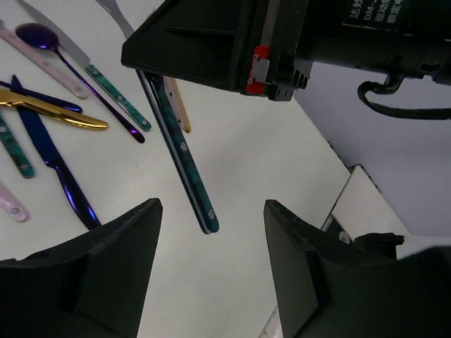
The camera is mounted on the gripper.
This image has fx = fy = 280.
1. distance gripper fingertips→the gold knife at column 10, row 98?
29.0 centimetres
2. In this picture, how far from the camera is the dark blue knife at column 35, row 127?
30.9 centimetres
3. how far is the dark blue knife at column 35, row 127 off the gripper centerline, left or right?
20.8 centimetres to the left
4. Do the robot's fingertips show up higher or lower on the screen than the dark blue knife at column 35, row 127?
lower
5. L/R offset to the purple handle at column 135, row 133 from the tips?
11.3 centimetres to the left
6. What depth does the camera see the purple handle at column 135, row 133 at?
37.2 centimetres
